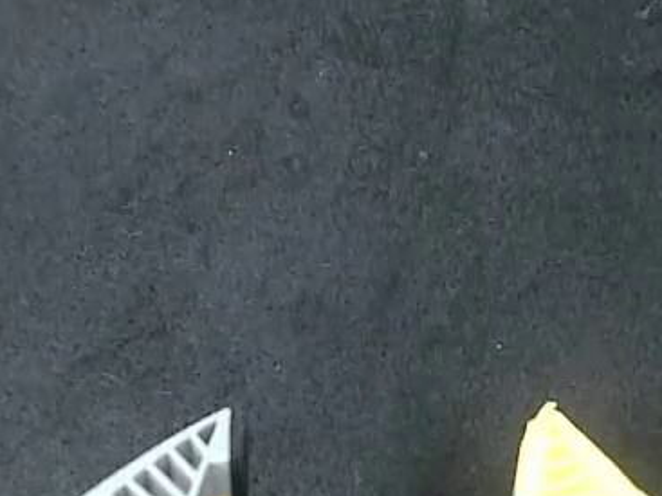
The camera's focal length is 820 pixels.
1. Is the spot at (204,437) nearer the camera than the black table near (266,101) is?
yes
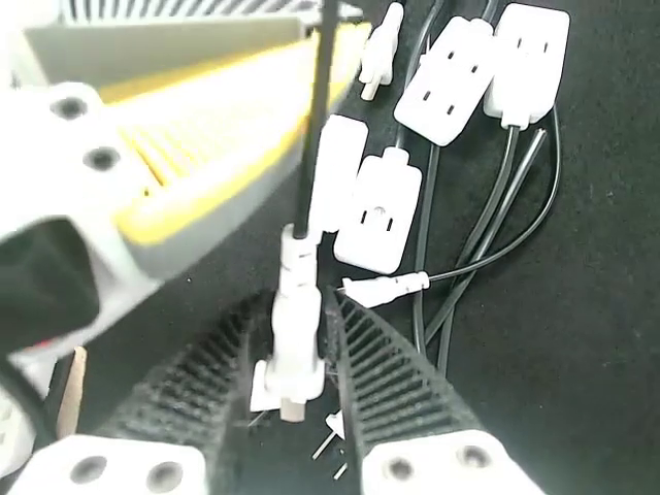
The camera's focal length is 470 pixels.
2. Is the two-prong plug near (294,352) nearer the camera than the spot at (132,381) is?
yes
